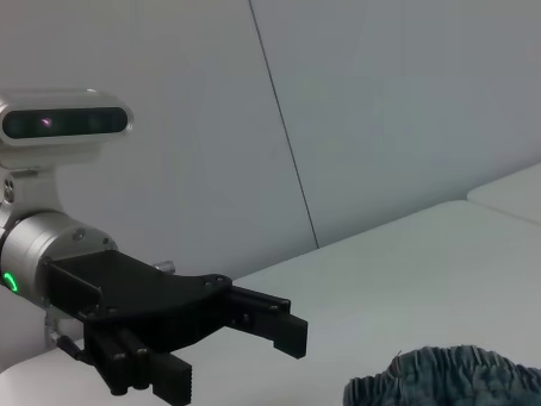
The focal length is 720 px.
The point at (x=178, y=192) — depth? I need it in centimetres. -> 87 centimetres
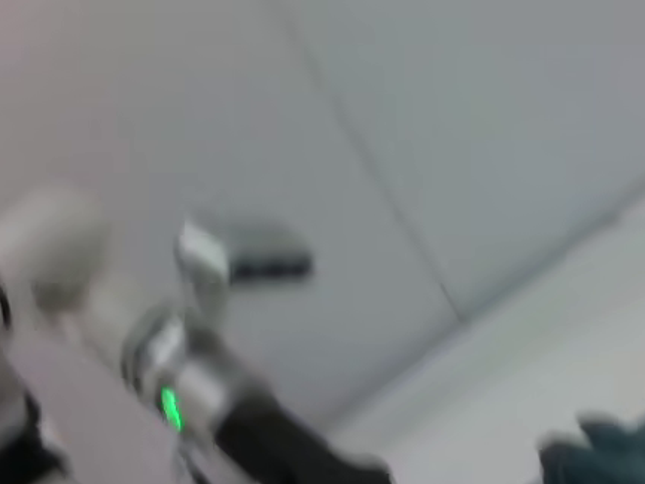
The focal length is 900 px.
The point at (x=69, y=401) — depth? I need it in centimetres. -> 89 centimetres
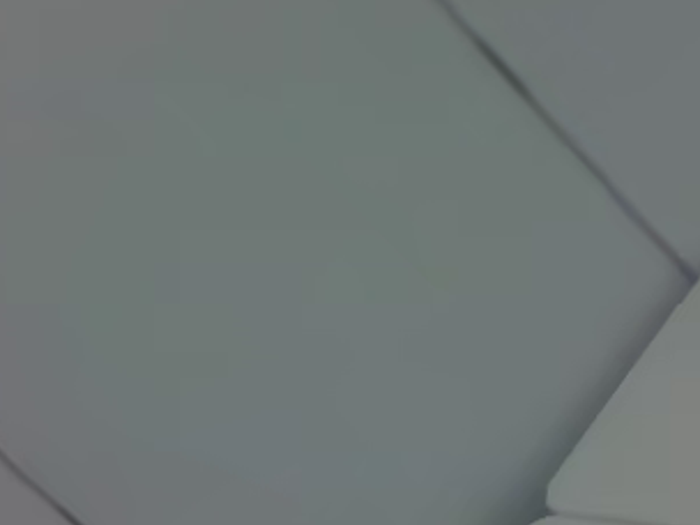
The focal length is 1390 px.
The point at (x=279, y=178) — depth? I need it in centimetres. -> 84 centimetres
